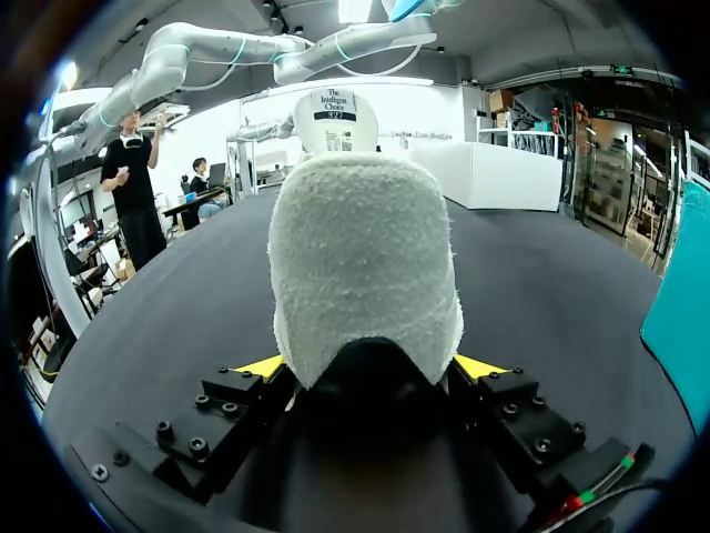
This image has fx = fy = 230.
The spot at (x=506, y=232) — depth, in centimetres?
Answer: About 32.3 cm.
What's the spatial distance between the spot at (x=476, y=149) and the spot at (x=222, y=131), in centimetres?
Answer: About 530.7 cm.
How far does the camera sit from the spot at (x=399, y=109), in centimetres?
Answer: About 379.8 cm.
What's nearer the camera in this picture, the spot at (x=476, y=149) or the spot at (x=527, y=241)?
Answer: The spot at (x=527, y=241).
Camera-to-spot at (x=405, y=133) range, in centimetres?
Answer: About 348.2 cm.
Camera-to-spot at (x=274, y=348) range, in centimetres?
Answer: About 14.7 cm.
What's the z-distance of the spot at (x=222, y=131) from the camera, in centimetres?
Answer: About 347.5 cm.
